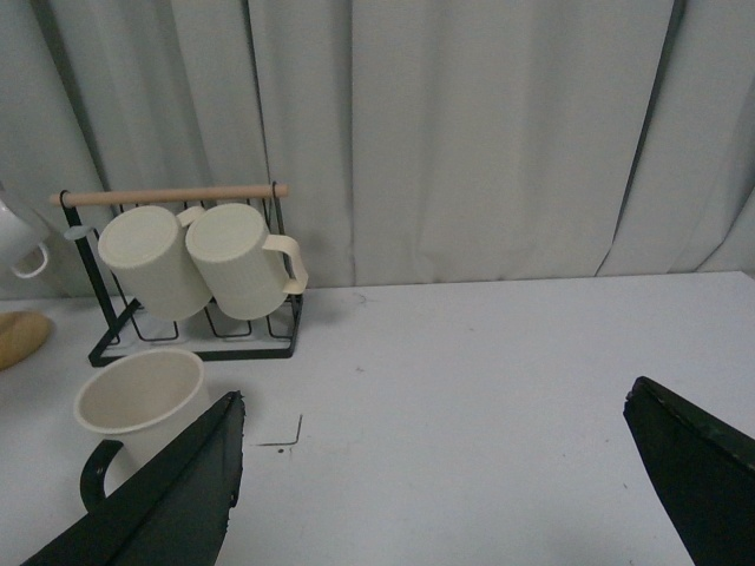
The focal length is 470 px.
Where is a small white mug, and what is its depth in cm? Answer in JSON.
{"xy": [139, 401], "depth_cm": 40.4}
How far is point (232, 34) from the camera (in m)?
0.449
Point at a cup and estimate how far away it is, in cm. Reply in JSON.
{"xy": [231, 247], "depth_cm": 42.3}
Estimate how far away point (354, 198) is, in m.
0.558
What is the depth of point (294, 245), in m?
0.437
